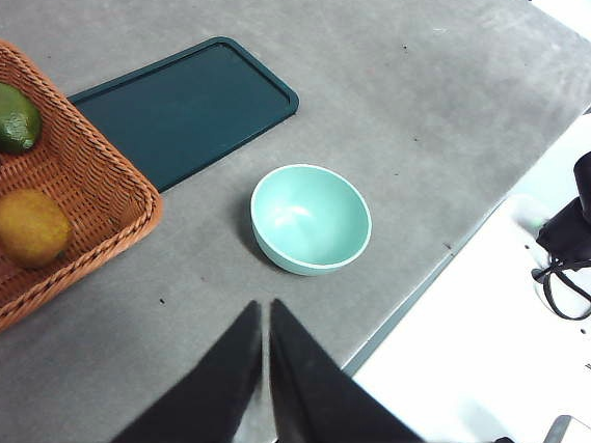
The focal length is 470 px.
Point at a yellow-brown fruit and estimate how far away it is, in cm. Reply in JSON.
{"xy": [28, 225], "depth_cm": 39.1}
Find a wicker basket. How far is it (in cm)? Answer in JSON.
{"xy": [125, 195], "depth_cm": 43.6}
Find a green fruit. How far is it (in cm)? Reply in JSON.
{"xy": [4, 116], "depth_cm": 44.2}
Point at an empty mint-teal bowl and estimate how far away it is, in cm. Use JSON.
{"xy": [311, 217], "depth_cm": 51.5}
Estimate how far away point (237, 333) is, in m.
0.102
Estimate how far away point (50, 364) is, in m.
0.384
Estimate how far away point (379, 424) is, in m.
0.071
